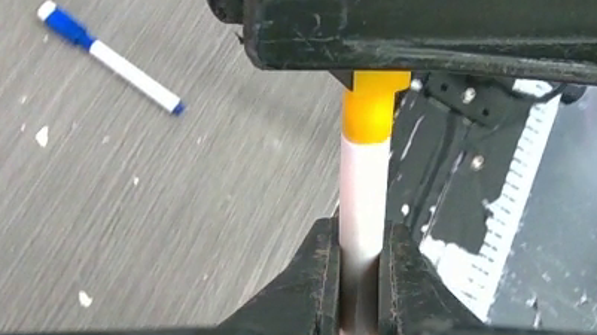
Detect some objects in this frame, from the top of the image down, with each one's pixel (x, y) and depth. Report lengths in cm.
blue and white marker: [49, 14]; 37.7 cm
white ruler: [475, 280]; 44.1 cm

